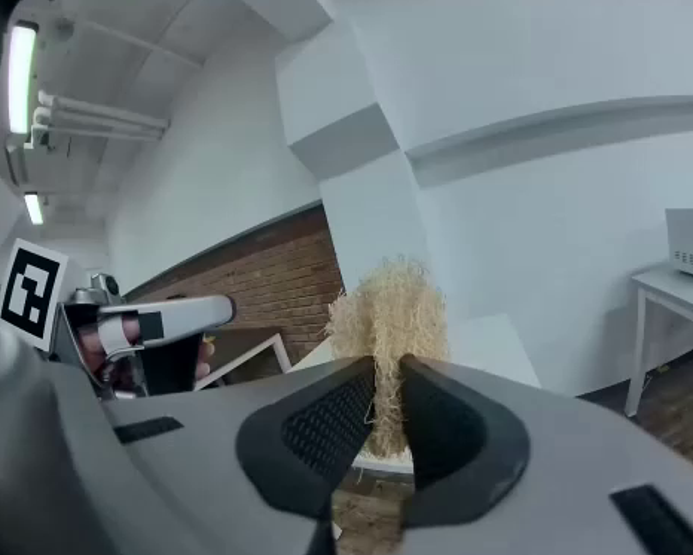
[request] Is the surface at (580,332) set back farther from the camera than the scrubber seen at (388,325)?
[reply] Yes
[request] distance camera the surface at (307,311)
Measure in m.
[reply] Its depth is about 1.293 m.
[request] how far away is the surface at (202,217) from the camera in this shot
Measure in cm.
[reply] I'd estimate 135.9 cm.
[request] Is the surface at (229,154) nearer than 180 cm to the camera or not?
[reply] Yes
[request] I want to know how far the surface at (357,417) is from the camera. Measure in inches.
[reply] 3.8 in, roughly.
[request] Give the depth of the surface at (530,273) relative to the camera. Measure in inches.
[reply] Around 28.0 in.
